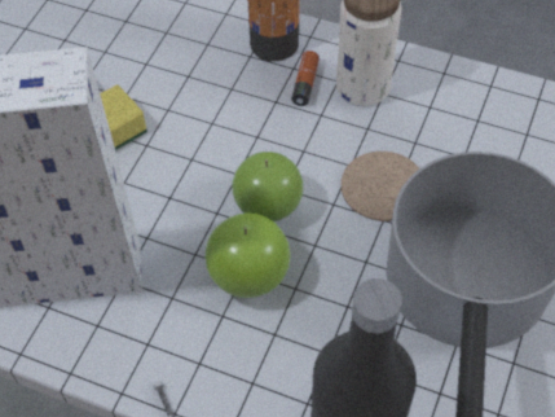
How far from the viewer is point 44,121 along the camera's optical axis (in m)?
0.68

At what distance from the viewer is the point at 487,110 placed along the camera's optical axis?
1031 millimetres

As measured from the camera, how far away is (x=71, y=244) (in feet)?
2.67

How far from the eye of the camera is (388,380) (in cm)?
60.3

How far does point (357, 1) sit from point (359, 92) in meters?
0.12

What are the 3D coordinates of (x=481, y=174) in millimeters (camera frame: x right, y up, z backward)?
(205, 34, -898)

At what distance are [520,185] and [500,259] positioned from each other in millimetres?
79

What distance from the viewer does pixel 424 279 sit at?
2.605 ft

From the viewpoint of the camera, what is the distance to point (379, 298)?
549mm

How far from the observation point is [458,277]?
0.90 metres

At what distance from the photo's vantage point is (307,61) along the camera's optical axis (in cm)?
105.1

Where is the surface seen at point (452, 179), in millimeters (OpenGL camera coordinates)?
(176, 29, -903)

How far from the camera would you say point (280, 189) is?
89.7cm

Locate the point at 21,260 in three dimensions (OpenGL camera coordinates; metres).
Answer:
(-0.241, -0.049, -0.827)

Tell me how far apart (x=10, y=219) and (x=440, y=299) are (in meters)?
0.39
